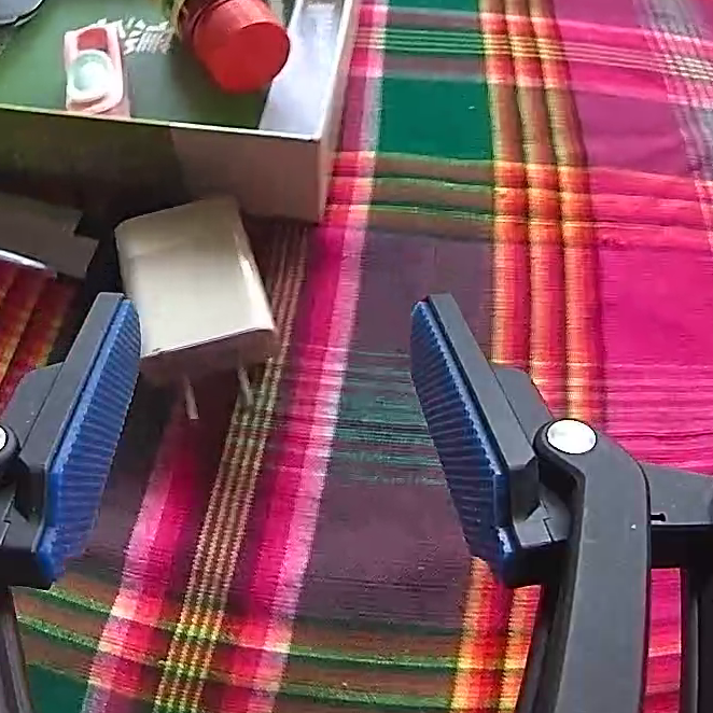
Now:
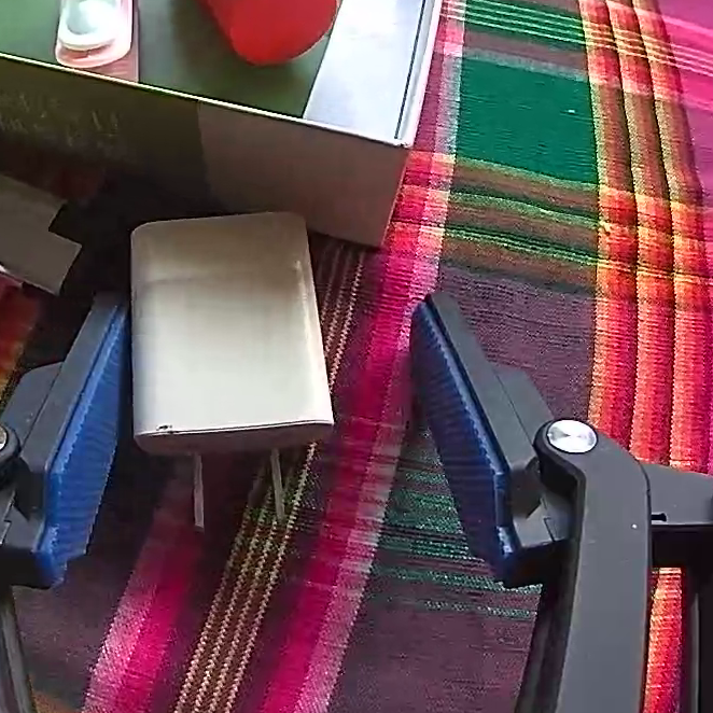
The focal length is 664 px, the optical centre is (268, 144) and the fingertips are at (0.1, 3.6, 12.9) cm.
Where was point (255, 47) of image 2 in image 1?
[231, 79]
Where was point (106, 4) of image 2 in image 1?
[100, 67]
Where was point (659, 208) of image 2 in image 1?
[549, 172]
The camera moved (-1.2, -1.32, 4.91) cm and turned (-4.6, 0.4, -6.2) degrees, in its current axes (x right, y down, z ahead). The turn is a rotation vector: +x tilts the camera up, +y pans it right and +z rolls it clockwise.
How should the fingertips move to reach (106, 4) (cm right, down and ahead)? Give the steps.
In image 1: (100, 67)
Lens distortion: small
With the camera's turn undone = (100, 67) rotated by (4.6, -0.4, 6.2) degrees = (105, -6)
Parallax in y = -6 - 4 = -10 px
Pixels from centre = -6 - 144 = -150 px
Depth = (focal length × move down - pixels from centre × move ahead) / parallax = (664 × (-1.32) - (-150) × 4.91) / (-10) = (-876.48 - (-736.5)) / (-10) = -139.98 / (-10) = 14.0 cm
Right of the camera ≈ -3.6 cm
Down from the camera ≈ -3.1 cm
From the fingertips = (right, down, depth) - fingertips = (-3.6, -3.1, 14.0) - (0.1, 3.6, 12.9) = (-3.7, -6.7, 1.1) cm
Would closing now pinch that exact spot? no
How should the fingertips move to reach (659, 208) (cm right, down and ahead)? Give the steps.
In image 1: (549, 172)
Lens distortion: too large to triangulate
Depth ≈ 14.2 cm
Right of the camera ≈ 9.6 cm
Down from the camera ≈ 1.6 cm
From the fingertips = (right, down, depth) - fingertips = (9.6, 1.6, 14.2) - (0.1, 3.6, 12.9) = (9.5, -2.0, 1.3) cm
Would closing now pinch that exact spot? no
